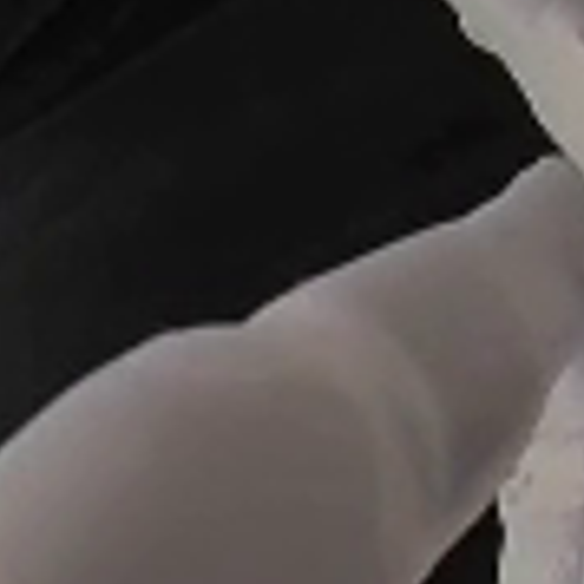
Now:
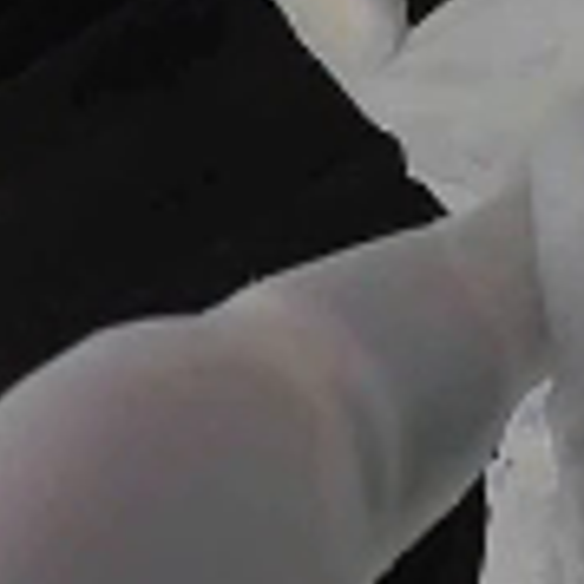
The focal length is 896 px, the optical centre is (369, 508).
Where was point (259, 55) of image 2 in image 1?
[397, 48]
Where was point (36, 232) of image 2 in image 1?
[175, 202]
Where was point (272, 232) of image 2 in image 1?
[415, 210]
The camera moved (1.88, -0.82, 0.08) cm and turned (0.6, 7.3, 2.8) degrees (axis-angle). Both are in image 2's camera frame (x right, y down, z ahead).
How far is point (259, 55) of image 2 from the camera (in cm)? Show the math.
In image 1: (397, 48)
Lens distortion: too large to triangulate
Depth: about 91.6 cm
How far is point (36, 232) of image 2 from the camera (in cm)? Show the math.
In image 1: (175, 202)
Lens distortion: too large to triangulate
Depth: about 102.7 cm
